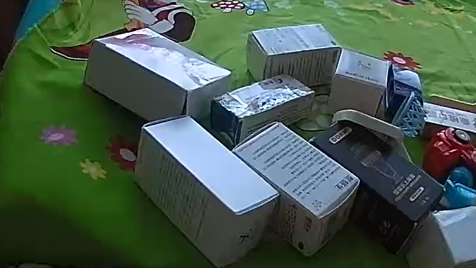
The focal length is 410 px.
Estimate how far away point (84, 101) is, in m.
0.256
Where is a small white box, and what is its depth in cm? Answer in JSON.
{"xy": [203, 188], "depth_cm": 20.6}
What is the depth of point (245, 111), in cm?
27.2
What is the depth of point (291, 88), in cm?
30.5
